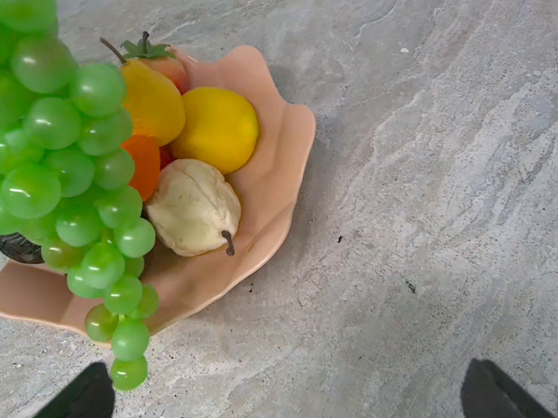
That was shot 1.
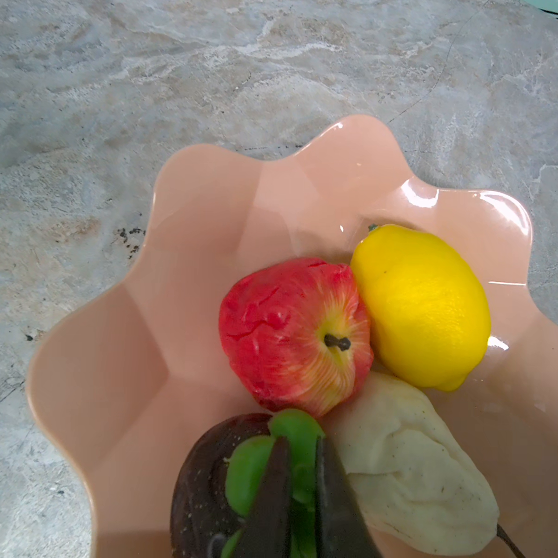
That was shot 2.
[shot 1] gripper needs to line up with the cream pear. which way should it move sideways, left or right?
left
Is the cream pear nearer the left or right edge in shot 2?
right
